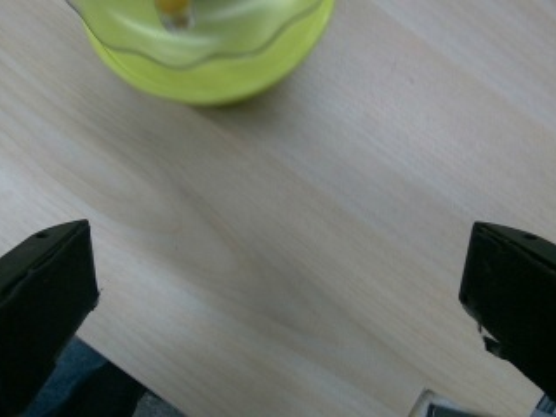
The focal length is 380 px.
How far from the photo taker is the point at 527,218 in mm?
172

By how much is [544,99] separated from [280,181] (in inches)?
4.79

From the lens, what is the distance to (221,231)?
15.7 centimetres

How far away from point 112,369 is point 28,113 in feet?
0.374

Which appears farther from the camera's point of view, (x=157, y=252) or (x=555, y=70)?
(x=555, y=70)

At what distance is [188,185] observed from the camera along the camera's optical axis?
0.156 m

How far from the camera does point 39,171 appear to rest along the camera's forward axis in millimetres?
150

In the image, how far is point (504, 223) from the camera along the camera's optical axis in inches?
6.74

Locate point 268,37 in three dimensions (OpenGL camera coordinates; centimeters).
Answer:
(-0.3, 5.4, -11.8)

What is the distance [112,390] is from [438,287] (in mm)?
144

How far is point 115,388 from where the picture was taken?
0.496ft

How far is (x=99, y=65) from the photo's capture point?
15.4cm

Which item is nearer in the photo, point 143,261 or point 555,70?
point 143,261

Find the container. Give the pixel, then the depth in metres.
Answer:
[205,72], 0.118 metres

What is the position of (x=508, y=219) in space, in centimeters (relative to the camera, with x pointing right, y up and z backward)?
(9.9, -0.5, -17.1)

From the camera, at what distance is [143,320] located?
0.500 feet

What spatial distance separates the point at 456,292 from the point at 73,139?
0.175m
